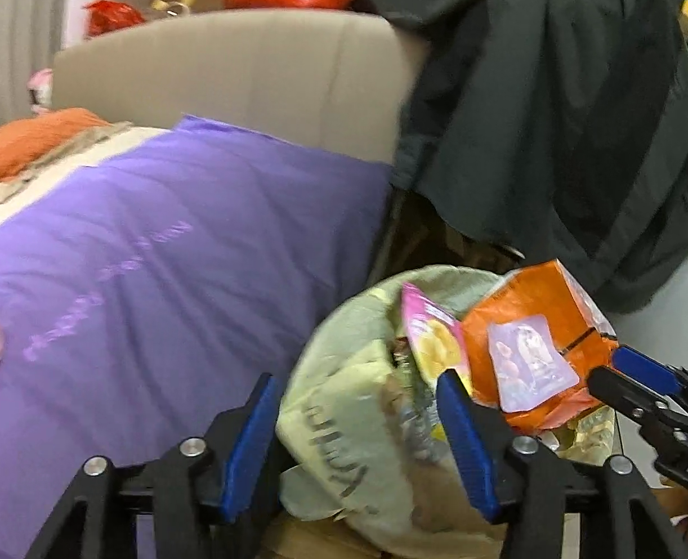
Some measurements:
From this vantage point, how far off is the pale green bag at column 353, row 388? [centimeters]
19.8 cm

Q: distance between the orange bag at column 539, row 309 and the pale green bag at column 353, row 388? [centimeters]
17.3 cm

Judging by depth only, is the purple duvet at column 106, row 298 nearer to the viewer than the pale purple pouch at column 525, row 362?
nope

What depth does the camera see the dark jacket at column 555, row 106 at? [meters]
0.432 m

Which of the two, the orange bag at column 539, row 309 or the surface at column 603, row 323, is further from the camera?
the orange bag at column 539, row 309

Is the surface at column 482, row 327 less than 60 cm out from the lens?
yep

